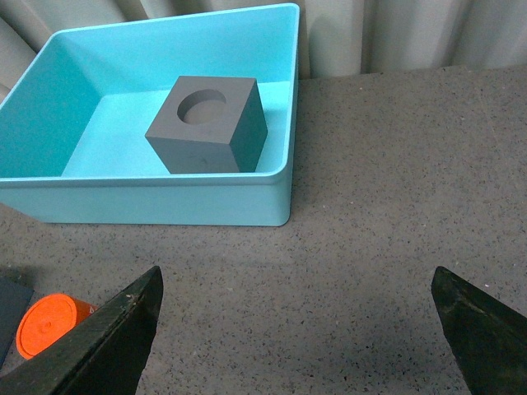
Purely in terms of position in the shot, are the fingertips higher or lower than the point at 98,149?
In the shot, the fingertips appear lower than the point at 98,149.
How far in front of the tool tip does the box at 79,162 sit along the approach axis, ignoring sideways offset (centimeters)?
31.9 cm along the approach axis.
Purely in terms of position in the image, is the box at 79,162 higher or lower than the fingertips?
The box at 79,162 is higher in the image.
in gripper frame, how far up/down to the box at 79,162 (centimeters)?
Shift 10.0 cm down.
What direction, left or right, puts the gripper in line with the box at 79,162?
The answer is left.
